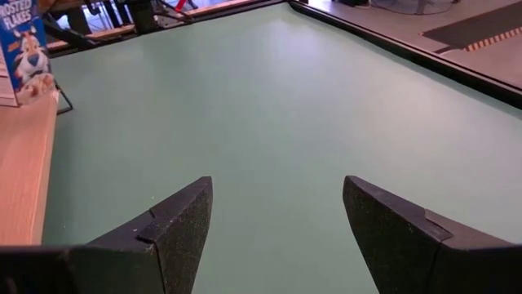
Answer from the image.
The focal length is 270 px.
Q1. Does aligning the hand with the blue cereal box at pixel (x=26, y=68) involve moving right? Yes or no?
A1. no

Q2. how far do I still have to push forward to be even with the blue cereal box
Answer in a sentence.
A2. For the fingertips to be even with the blue cereal box, the arm must advance 20.6 centimeters.

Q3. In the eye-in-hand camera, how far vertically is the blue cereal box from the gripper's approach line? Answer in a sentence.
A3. The TCP, moving up or down in the tool frame to center on the blue cereal box, needs to go 3.3 centimeters up.

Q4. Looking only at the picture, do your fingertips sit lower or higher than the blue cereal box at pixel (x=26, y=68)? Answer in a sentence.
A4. The fingertips are lower in the picture.

